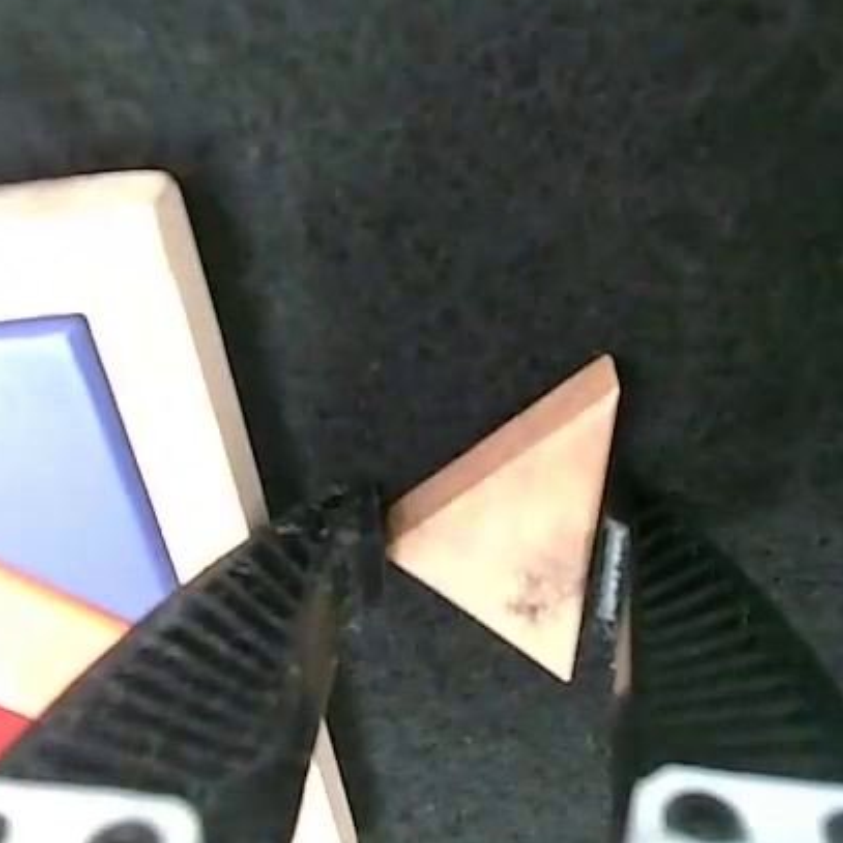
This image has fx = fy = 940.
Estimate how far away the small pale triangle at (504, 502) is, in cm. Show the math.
Real size: about 2.2 cm
Edge pixels: (416, 486), (600, 520)
Size in pixels = sqrt((600 - 416)^2 + (520 - 486)^2) = 187 px
Depth = focal length * real size / size in pixels = 940 * 2.2 / 187 = 11.1 cm
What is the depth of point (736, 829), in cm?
7.6
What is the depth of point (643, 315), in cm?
10.0
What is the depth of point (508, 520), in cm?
11.1
